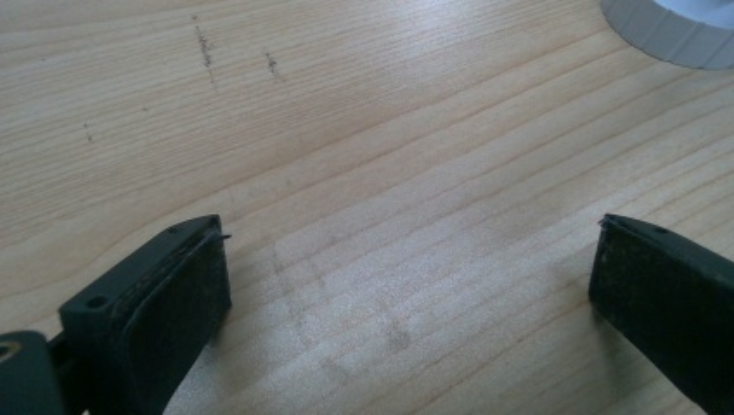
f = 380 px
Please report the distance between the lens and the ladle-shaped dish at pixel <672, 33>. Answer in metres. 0.126
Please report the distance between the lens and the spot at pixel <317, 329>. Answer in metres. 0.093
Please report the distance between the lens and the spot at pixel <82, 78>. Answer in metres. 0.131
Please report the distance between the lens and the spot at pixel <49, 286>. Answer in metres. 0.097
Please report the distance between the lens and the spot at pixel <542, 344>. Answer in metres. 0.090
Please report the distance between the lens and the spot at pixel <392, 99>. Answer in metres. 0.125
